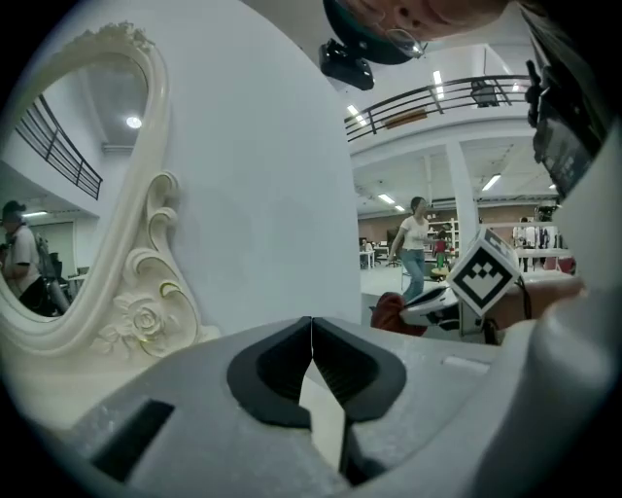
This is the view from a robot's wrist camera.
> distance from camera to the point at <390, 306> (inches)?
10.1 inches
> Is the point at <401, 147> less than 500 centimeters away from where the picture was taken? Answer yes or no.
Yes
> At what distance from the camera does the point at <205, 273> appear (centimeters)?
25.4 centimeters
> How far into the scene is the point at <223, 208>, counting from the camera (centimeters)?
28.2 centimeters
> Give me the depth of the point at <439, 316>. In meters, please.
0.183 meters
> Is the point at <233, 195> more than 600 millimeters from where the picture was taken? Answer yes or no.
No
